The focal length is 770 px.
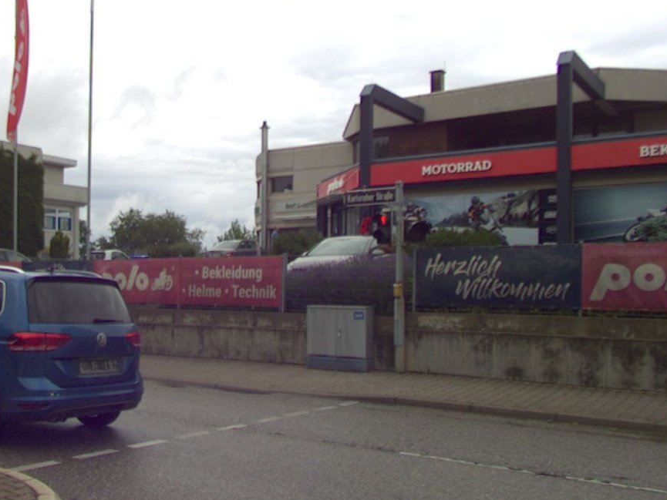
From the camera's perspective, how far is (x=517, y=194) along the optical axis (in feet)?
97.3

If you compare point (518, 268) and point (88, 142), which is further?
point (88, 142)

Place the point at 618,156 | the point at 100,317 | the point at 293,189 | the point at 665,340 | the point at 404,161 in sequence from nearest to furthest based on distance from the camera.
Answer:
the point at 100,317, the point at 665,340, the point at 618,156, the point at 404,161, the point at 293,189

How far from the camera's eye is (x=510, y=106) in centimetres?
3520

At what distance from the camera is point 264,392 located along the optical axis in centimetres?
1190

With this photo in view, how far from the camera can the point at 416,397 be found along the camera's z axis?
36.2 feet

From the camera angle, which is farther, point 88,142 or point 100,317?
point 88,142

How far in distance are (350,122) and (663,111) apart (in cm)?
1302

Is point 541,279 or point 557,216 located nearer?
point 541,279

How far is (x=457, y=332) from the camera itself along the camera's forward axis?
42.2 ft

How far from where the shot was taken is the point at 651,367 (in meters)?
11.6

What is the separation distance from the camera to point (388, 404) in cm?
1088

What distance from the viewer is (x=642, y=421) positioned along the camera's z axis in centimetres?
978

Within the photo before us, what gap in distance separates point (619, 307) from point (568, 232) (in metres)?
16.7

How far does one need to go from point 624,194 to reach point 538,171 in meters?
2.68

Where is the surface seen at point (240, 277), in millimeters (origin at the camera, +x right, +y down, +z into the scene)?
(-1808, 532, 15009)

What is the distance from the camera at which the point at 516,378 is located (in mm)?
12442

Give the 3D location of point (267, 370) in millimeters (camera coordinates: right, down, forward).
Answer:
(-1181, 2092, 13782)

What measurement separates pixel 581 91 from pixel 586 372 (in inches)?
950

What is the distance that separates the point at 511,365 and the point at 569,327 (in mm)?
957

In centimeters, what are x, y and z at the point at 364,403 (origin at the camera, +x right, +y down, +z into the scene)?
(39, 207, 1102)

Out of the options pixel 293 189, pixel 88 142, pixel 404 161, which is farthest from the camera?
pixel 293 189

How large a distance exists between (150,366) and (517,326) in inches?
295
